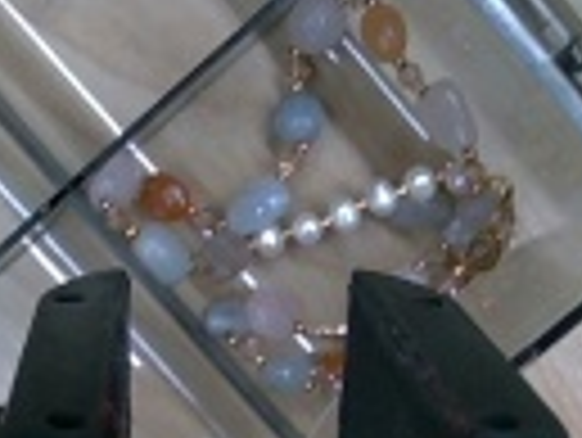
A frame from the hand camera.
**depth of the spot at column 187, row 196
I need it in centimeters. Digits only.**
18.3

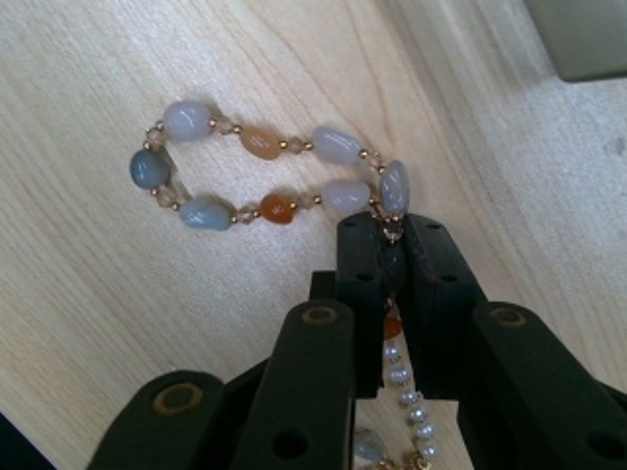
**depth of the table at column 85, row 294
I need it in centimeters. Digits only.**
12.4

